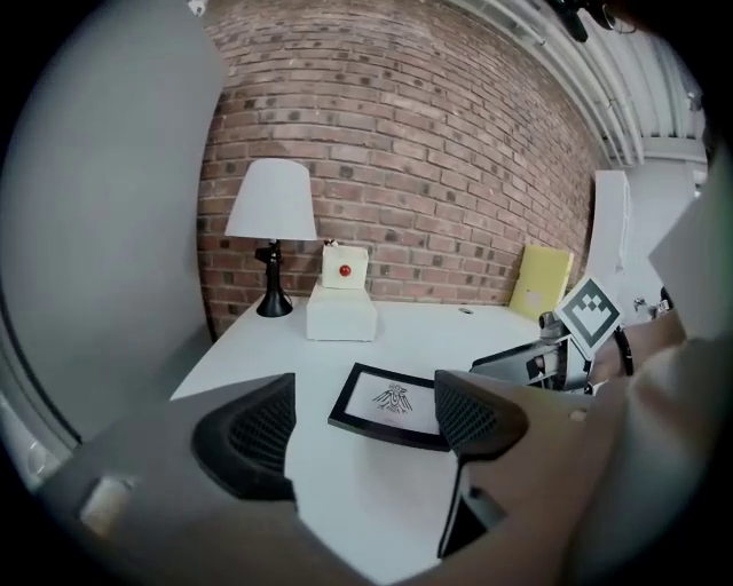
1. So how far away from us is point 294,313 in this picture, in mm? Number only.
441
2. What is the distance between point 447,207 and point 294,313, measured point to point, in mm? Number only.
596
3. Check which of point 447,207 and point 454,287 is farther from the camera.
point 454,287
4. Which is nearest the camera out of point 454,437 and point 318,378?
point 454,437
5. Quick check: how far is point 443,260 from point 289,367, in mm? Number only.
587
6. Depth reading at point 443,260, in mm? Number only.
600
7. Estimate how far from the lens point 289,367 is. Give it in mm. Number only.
260
